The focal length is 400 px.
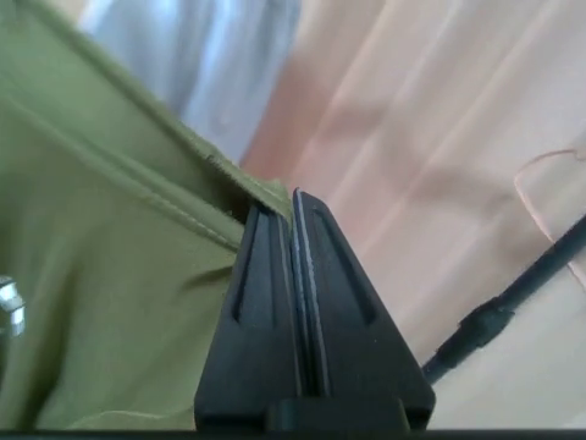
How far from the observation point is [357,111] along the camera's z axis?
596 millimetres

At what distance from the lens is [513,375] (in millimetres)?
782

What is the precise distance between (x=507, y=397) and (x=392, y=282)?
1.146 feet

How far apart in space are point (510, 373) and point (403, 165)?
0.47 meters

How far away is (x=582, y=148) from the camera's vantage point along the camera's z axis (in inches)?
21.69

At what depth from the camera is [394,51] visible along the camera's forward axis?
1.784ft

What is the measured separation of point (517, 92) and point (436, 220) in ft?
0.70

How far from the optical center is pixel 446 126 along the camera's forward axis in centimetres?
57.7

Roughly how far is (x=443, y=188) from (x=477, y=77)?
0.17m

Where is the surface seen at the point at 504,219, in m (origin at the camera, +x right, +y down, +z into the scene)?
(0.321, -0.001, 0.628)

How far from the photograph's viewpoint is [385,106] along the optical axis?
583 millimetres

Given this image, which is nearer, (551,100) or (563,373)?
(551,100)

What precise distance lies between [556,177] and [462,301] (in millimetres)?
258

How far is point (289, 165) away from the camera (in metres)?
0.67

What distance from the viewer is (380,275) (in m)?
0.73

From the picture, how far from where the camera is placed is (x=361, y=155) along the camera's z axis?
0.63 meters

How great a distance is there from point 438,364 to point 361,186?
0.31 metres

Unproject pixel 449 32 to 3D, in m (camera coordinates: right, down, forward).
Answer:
(0.199, -0.239, 0.518)

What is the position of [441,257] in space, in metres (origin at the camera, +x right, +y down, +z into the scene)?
(0.247, 0.062, 0.685)
